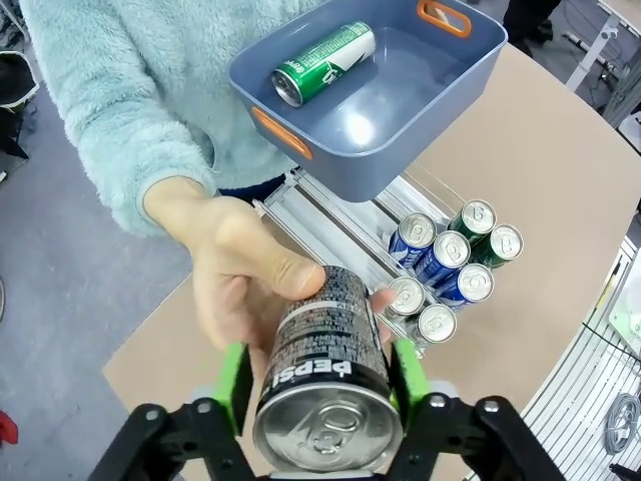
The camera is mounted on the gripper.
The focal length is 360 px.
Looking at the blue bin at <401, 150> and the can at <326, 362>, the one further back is the blue bin.
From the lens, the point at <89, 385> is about 139.5 centimeters away.
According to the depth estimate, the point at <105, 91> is 32.3 centimeters from the camera.
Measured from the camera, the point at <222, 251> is 20.4 centimeters away.
